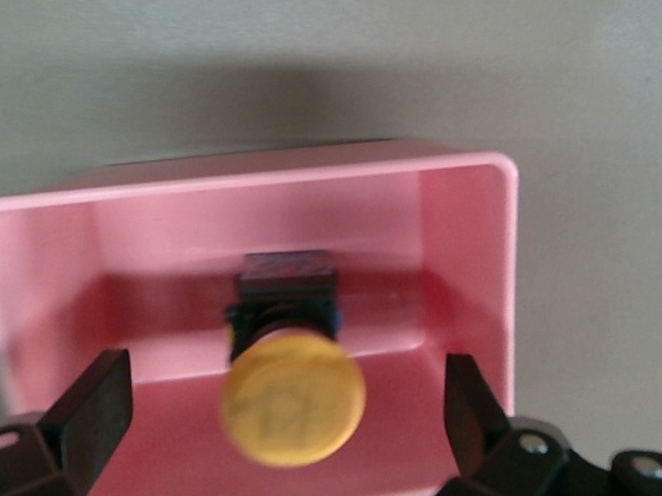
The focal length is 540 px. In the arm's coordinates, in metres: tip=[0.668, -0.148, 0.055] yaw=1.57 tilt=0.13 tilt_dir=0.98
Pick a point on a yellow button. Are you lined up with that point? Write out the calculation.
Yellow button: pixel (293, 398)
Going straight down, the gripper lands at: (293, 366)
Gap right in the image ≈ -0.002 m
Gap up in the image ≈ 0.007 m (measured parallel to the ground, though from here the point appears below the landing spot)
Image right, in the arm's axes = (cos(yaw), sin(yaw)) = (cos(1.57), sin(1.57)) = (0.001, 1.000)
Image up, in the arm's axes = (-sin(yaw), cos(yaw)) = (-1.000, 0.001)
Move = gap right × image right + gap up × image up = -0.002 × (0.001, 1.000) + 0.007 × (-1.000, 0.001) = (-0.007, -0.002) m
Goal = tip + move = (0.668, -0.148) + (-0.007, -0.002) = (0.661, -0.150) m
Length of the move = √((-0.007)² + (-0.002)²) = 0.007 m
Lined up (within 0.02 m)? 0.007 < 0.02, so yes
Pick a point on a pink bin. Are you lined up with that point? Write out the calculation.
Pink bin: pixel (243, 172)
Going straight down, the gripper lands at: (293, 366)
Gap right in the image ≈ -0.013 m
Gap up in the image ≈ 0.060 m
Image right, in the arm's axes = (cos(yaw), sin(yaw)) = (cos(1.57), sin(1.57)) = (0.001, 1.000)
Image up, in the arm's axes = (-sin(yaw), cos(yaw)) = (-1.000, 0.001)
Move = gap right × image right + gap up × image up = -0.013 × (0.001, 1.000) + 0.060 × (-1.000, 0.001) = (-0.060, -0.013) m
Goal = tip + move = (0.668, -0.148) + (-0.060, -0.013) = (0.608, -0.161) m
Length of the move = √((-0.060)² + (-0.013)²) = 0.061 m
Lined up (within 0.02 m)? 0.061 ≥ 0.02, so no
